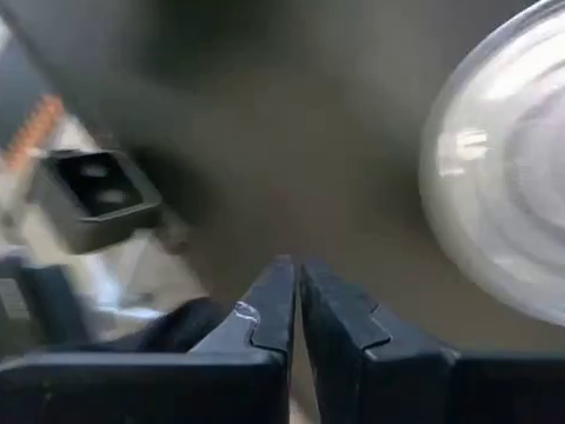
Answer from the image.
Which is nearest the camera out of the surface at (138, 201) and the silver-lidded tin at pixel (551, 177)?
the silver-lidded tin at pixel (551, 177)

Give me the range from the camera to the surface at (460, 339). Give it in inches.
5.9 inches or so.

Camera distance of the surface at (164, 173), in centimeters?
The camera is 21.3 centimeters from the surface at (164, 173).

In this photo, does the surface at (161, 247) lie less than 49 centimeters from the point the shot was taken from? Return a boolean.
True

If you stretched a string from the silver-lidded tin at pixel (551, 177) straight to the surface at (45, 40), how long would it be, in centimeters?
Looks like 29.3 centimeters.

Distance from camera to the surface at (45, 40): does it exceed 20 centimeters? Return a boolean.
True

